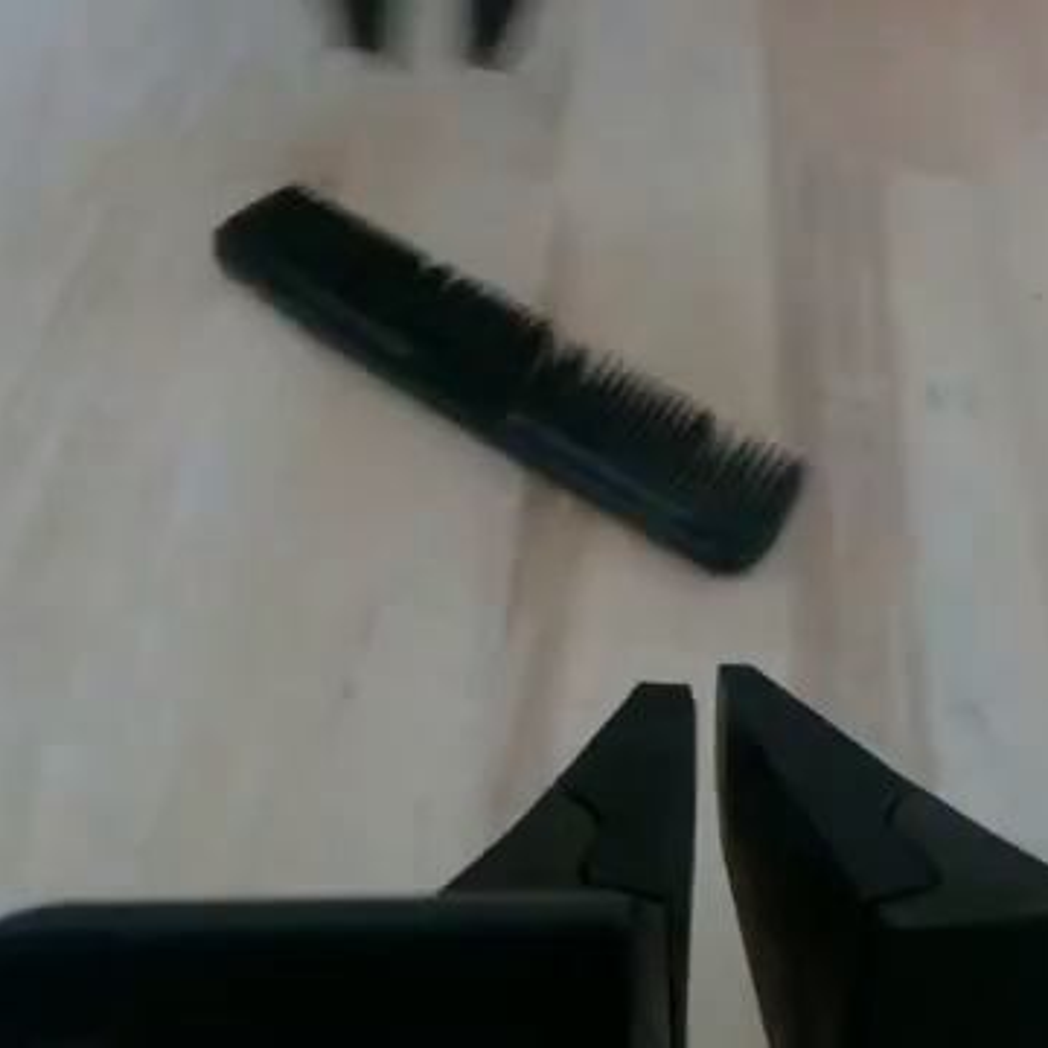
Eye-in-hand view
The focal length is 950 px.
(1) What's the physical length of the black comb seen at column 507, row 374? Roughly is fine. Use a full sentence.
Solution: The actual length of the black comb seen at column 507, row 374 is close to 0.12 m.
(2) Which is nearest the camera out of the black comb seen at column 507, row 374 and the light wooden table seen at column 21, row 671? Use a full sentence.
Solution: Between the black comb seen at column 507, row 374 and the light wooden table seen at column 21, row 671, the one closer to the camera is the light wooden table.
